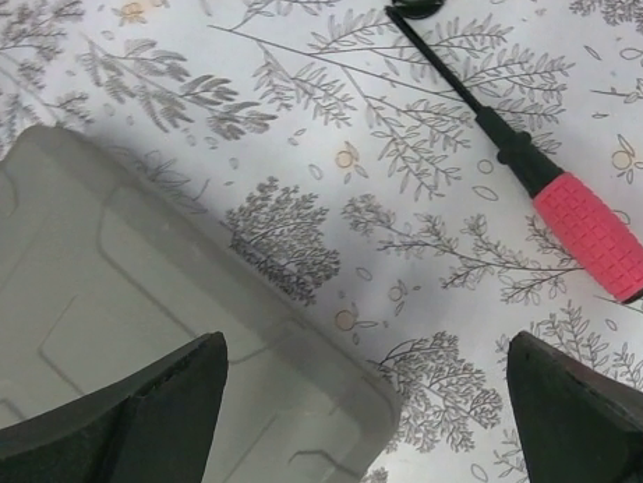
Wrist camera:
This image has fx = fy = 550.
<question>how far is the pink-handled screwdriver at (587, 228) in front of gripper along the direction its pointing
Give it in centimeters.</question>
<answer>Approximately 6.5 cm.</answer>
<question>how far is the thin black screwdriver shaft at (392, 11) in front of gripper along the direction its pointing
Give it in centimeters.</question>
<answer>Approximately 16.0 cm.</answer>
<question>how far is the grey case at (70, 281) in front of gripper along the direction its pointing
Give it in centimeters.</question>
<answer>Approximately 5.6 cm.</answer>
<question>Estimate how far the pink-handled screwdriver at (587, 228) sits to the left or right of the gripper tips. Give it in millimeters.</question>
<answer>Close to 84 mm right.</answer>
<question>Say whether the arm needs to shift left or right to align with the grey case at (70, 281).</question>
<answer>The answer is left.</answer>
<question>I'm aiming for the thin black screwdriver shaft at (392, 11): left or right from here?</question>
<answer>right</answer>
